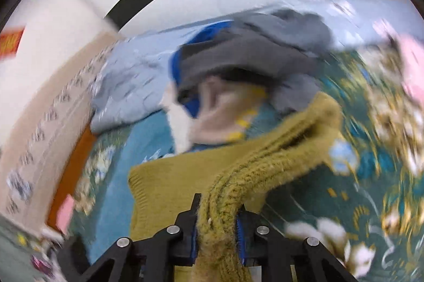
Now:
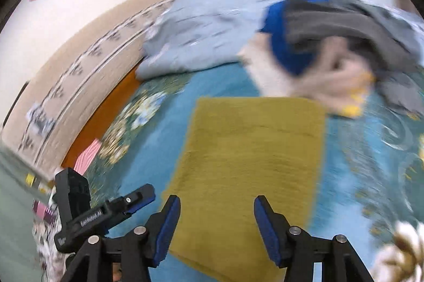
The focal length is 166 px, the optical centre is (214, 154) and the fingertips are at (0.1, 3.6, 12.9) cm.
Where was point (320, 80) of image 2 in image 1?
[204, 121]
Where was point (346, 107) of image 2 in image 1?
[230, 135]
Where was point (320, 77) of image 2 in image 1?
[204, 119]
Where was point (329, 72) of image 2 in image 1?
[209, 112]
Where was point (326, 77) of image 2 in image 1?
[208, 118]
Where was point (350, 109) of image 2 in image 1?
[233, 136]
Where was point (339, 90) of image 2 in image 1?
[222, 122]
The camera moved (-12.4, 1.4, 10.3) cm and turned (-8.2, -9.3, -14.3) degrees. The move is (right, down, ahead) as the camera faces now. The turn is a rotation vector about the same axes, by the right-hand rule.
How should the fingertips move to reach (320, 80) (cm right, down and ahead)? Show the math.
In image 1: (204, 121)
Lens distortion: too large to triangulate
Depth by eye ≈ 21.2 cm
Right of the camera ≈ 17.3 cm
Down from the camera ≈ -12.2 cm
Offset = (right, down, depth) - fingertips = (17.3, -12.2, 21.2) - (0.1, 3.6, 12.9) = (17.2, -15.8, 8.3) cm
Would the fingertips close on that exact spot? no
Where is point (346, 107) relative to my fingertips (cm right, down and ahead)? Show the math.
In image 1: (230, 135)
Lens distortion: too large to triangulate
Depth by eye ≈ 20.6 cm
Right of the camera ≈ 22.3 cm
Down from the camera ≈ -8.0 cm
Offset = (right, down, depth) - fingertips = (22.3, -8.0, 20.6) - (0.1, 3.6, 12.9) = (22.2, -11.6, 7.7) cm
Would the fingertips close on that exact spot? no
